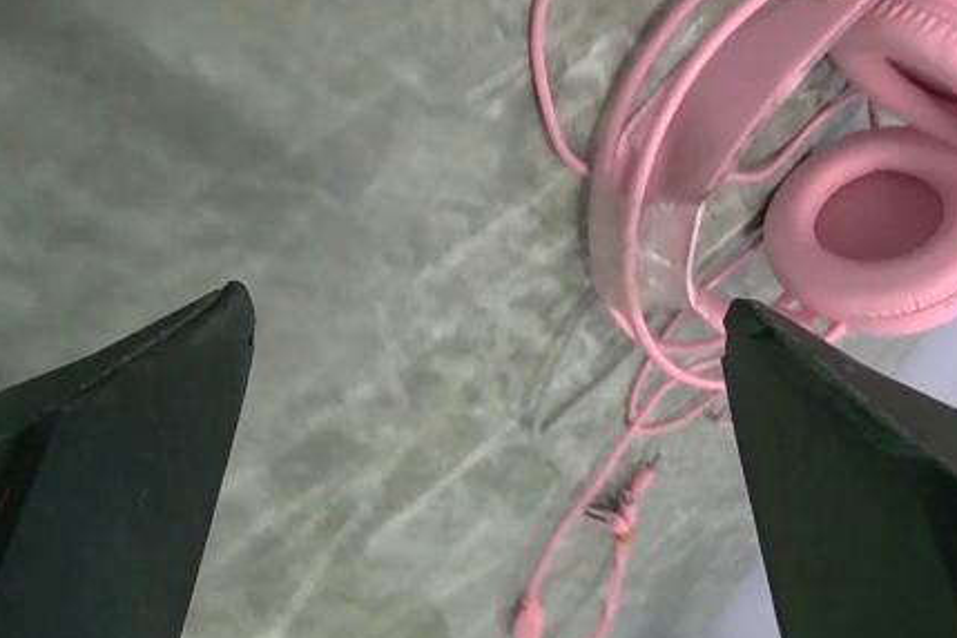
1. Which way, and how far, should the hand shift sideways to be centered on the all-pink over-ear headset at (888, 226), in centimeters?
Around 17.2 cm right.
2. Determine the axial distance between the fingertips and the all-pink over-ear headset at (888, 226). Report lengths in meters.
Roughly 0.169 m ahead of the tips.
